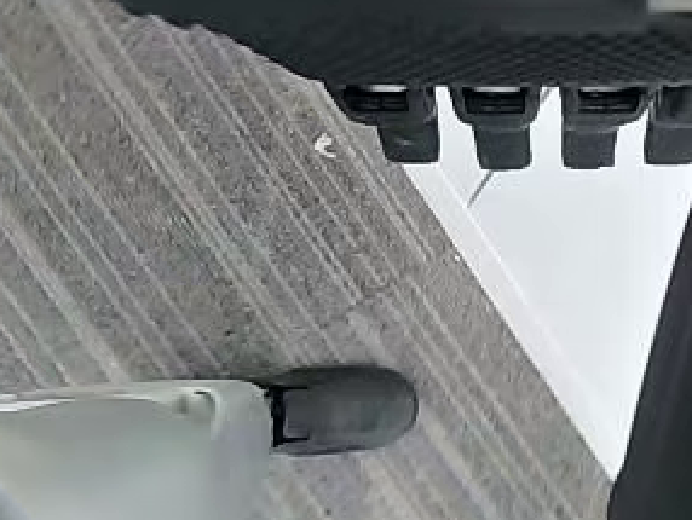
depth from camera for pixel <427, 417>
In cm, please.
59.6
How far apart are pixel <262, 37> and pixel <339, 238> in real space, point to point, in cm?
54.5
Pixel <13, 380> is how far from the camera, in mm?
605
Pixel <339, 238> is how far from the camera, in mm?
619
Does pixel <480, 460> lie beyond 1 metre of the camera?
nope
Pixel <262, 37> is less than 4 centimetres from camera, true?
nope
